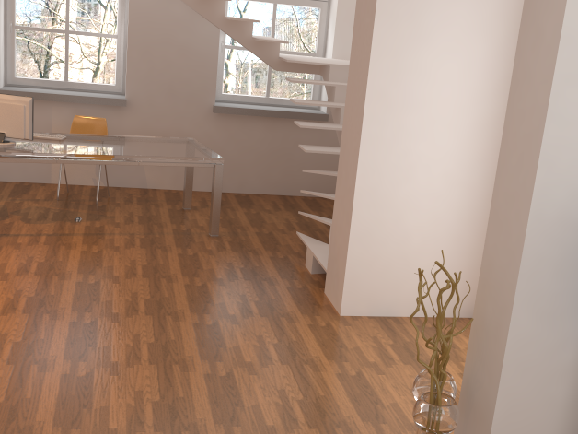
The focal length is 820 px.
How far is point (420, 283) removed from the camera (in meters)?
3.42

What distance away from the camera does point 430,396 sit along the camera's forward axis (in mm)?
3437

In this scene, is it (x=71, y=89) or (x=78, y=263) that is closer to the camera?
(x=78, y=263)

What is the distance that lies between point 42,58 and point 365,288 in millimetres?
6730

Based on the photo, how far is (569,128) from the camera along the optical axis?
3208mm

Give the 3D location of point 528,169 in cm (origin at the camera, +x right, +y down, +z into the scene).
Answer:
(97, -19, 329)

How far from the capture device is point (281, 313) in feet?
19.2

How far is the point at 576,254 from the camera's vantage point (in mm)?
3360

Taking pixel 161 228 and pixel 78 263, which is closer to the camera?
pixel 78 263

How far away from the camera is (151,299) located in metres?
5.91

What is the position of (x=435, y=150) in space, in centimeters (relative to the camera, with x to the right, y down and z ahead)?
(103, -47, 574)

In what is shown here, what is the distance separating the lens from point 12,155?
6.85m

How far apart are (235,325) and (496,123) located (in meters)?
2.33

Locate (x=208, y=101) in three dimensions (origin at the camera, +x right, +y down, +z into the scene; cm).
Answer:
(-91, -130, 930)

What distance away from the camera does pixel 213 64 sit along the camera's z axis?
9207 mm

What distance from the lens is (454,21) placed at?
5.54 meters

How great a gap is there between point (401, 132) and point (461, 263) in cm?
111

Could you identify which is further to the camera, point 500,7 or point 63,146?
point 63,146

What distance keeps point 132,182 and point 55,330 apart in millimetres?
4316

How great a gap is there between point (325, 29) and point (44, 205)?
3.84 metres

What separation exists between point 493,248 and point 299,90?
8293 mm

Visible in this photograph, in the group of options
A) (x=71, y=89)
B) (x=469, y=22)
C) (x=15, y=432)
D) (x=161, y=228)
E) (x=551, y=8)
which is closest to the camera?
(x=551, y=8)

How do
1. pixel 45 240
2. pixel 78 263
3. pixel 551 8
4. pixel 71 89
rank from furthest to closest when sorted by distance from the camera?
pixel 71 89
pixel 45 240
pixel 78 263
pixel 551 8
